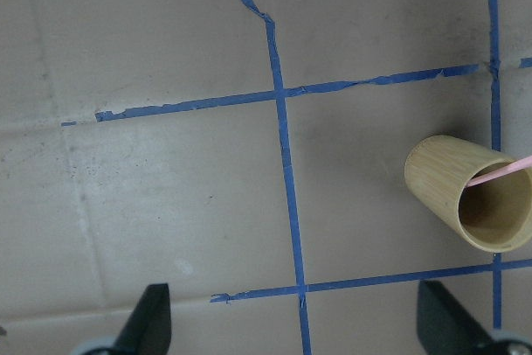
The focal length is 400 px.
20 in forward along the gripper axis — would that still leave it short of the tan cup? Return JSON. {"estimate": false}
Is the tan cup leftward or rightward of the gripper? Return JSON. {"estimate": "right"}
